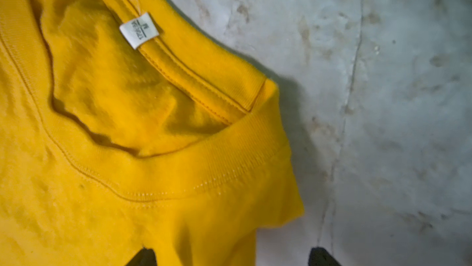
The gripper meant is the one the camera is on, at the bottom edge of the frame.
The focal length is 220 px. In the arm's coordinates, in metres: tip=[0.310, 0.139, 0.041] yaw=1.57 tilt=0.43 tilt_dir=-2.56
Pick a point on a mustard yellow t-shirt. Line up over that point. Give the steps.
Mustard yellow t-shirt: at (96, 149)
Spot straight below the gripper: (247, 227)
Offset right in the picture ≈ -0.078 m
Offset up in the picture ≈ 0.040 m
Picture right, in the arm's axes = (cos(yaw), sin(yaw)) = (cos(1.57), sin(1.57)) = (0.001, 1.000)
Picture up, in the arm's axes = (-sin(yaw), cos(yaw)) = (-1.000, 0.001)
Move = offset right · picture right + offset up · picture up = -0.078 · (0.001, 1.000) + 0.040 · (-1.000, 0.001) = (-0.040, -0.078) m
New position = tip + move = (0.310, 0.139) + (-0.040, -0.078) = (0.270, 0.061) m
Length of the move = √((-0.040)² + (-0.078)²) = 0.088 m
Lined up already (within 0.02 m)? 0.088 ≥ 0.02, so no
